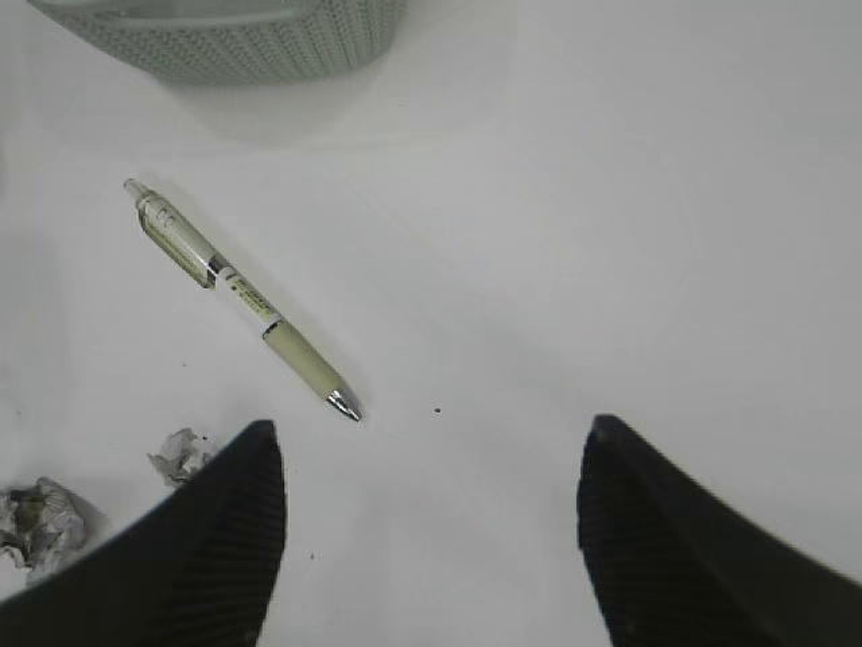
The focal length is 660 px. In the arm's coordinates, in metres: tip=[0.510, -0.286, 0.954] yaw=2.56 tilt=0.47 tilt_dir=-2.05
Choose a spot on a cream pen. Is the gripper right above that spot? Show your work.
Cream pen: pixel (241, 301)
Going straight down, the gripper lands at: (440, 373)
Gap right in the picture ~ -0.085 m
Gap up in the picture ~ 0.033 m
Picture right, in the arm's axes = (cos(yaw), sin(yaw)) = (cos(2.56), sin(2.56)) = (-0.836, 0.549)
Picture up, in the arm's axes = (-sin(yaw), cos(yaw)) = (-0.549, -0.836)
Move = gap right * picture right + gap up * picture up = -0.085 * (-0.836, 0.549) + 0.033 * (-0.549, -0.836) = (0.053, -0.074) m
Target = tip + move = (0.510, -0.286) + (0.053, -0.074) = (0.563, -0.360) m
Length of the move = sqrt(0.053**2 + (-0.074)**2) = 0.091 m
Lined up (within 0.02 m)? 0.091 >= 0.02, so no
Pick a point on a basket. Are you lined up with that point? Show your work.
Basket: pixel (230, 41)
Going straight down, the gripper lands at: (440, 373)
Gap right in the picture ~ -0.074 m
Gap up in the picture ~ 0.126 m
Picture right, in the arm's axes = (cos(yaw), sin(yaw)) = (cos(2.56), sin(2.56)) = (-0.836, 0.549)
Picture up, in the arm's axes = (-sin(yaw), cos(yaw)) = (-0.549, -0.836)
Move = gap right * picture right + gap up * picture up = -0.074 * (-0.836, 0.549) + 0.126 * (-0.549, -0.836) = (-0.007, -0.146) m
Target = tip + move = (0.510, -0.286) + (-0.007, -0.146) = (0.503, -0.432) m
Length of the move = sqrt((-0.007)**2 + (-0.146)**2) = 0.146 m
Lined up (within 0.02 m)? 0.146 >= 0.02, so no
